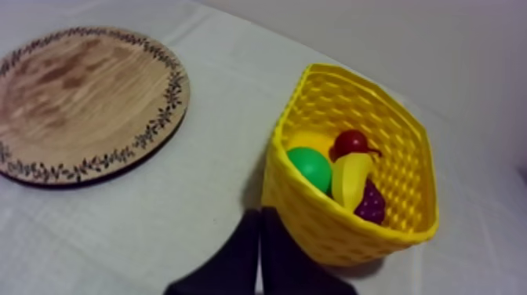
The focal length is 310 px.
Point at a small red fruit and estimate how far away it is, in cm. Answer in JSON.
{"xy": [350, 141], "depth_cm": 37.0}
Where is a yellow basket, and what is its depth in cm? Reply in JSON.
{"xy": [337, 231], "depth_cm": 22.3}
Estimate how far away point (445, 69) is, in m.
0.564
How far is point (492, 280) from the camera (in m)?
0.347
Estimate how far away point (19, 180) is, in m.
0.226
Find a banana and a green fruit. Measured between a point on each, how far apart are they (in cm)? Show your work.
Banana: at (350, 179), depth ≈ 29.5 cm
Green fruit: at (311, 166), depth ≈ 29.8 cm
Difference in the image plane ≈ 4.1 cm
Depth difference = 29.8 - 29.5 = 0.3 cm
Total distance = √(difference in the image plane² + depth difference²) = √(4.1² + 0.3²) = 4.1 cm
